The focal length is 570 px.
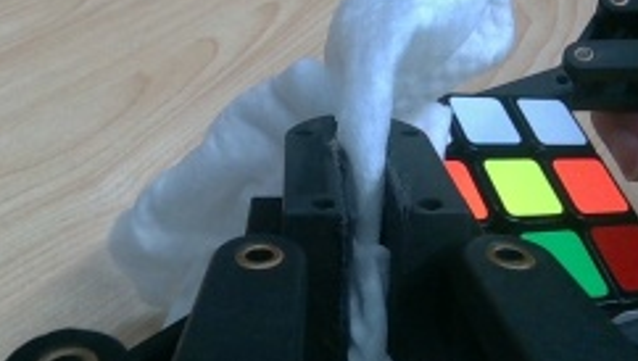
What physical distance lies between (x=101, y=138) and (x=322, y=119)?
135 millimetres

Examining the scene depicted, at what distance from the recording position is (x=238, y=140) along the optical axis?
130 millimetres

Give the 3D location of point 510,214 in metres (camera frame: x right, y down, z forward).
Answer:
(0.043, 0.008, 0.131)

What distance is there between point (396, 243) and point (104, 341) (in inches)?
1.59

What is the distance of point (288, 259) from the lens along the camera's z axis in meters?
0.071

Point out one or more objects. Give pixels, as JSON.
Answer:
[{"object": "wipe", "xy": [399, 69]}]

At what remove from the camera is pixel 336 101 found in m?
0.102

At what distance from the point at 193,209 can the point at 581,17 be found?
1.064 feet

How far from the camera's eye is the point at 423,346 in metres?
0.082

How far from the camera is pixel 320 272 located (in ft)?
0.261

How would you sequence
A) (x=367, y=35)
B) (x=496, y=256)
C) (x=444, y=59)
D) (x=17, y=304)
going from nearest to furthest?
(x=496, y=256) → (x=367, y=35) → (x=444, y=59) → (x=17, y=304)

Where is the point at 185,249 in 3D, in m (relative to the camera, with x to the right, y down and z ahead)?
(-0.033, 0.017, 0.141)

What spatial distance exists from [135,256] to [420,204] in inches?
3.65

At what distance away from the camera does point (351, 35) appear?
104 millimetres

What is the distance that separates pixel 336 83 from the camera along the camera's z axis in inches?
3.99

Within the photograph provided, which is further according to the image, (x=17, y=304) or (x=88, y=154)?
(x=88, y=154)

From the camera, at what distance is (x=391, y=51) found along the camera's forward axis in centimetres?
10.3

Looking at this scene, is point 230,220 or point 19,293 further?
point 19,293
